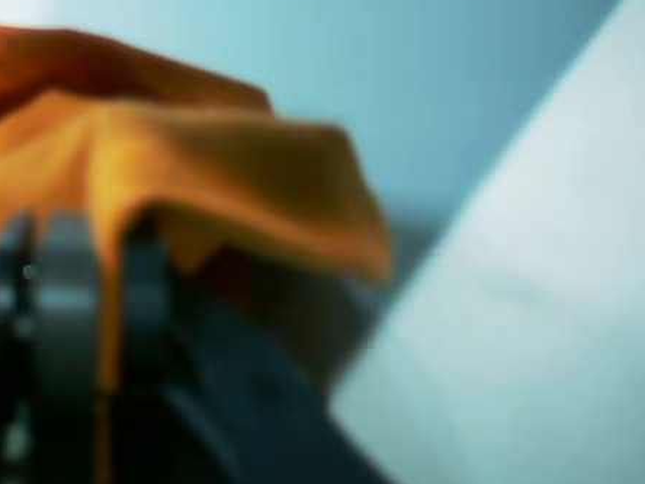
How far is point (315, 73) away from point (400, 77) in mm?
25

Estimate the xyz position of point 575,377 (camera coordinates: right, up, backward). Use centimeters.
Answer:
(5.9, -3.4, -21.9)

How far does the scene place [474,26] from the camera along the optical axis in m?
0.27

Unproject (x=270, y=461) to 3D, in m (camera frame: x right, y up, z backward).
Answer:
(-0.005, -0.020, -0.072)

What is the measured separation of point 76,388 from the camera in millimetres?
89

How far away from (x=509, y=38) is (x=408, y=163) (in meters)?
0.05

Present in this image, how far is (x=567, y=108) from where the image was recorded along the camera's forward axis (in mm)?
253

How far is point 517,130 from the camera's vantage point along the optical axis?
250mm

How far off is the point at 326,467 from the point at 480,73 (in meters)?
0.20

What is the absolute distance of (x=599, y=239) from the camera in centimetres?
23.6

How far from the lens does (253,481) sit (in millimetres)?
69

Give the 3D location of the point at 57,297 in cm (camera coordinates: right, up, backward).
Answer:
(-3.1, -0.6, -8.9)

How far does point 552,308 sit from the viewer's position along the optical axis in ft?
0.74

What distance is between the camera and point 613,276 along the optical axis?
231mm

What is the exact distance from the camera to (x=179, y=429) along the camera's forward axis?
0.270 feet

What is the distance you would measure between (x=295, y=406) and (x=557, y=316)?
156 mm
